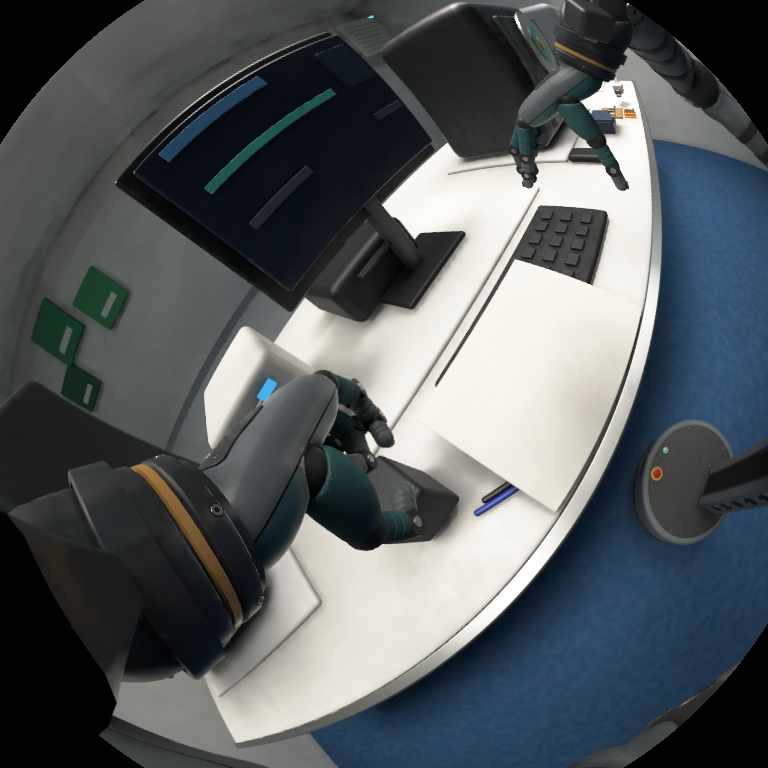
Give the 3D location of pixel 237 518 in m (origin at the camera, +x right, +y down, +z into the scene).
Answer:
(-0.039, 0.036, 0.059)

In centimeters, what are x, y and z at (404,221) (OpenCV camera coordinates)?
(7.9, -62.7, 92.3)

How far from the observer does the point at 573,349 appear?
1.126 ft

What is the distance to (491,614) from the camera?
26.0 centimetres

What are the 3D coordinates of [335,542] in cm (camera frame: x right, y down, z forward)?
(-9.8, 32.1, 48.3)

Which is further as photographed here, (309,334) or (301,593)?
(309,334)

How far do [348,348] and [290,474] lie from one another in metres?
0.66

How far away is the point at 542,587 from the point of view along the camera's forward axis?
768mm

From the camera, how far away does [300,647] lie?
15.31 inches

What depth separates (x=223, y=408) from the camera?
44.9cm

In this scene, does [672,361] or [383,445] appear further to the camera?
[672,361]

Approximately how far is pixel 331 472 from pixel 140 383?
2860 millimetres

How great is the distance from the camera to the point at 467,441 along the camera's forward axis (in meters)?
0.38

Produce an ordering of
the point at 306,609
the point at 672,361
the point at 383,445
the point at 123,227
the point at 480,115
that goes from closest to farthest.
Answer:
1. the point at 383,445
2. the point at 306,609
3. the point at 480,115
4. the point at 672,361
5. the point at 123,227

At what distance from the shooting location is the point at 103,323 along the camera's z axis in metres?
1.40

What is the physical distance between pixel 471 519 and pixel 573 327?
0.34m

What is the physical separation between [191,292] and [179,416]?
1276mm

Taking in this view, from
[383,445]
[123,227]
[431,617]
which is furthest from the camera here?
[123,227]

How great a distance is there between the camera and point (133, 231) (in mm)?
1344

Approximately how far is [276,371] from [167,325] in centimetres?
229.1

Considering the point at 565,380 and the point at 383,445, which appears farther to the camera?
the point at 565,380

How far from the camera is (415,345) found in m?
0.57

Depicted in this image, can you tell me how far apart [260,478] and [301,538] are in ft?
1.94
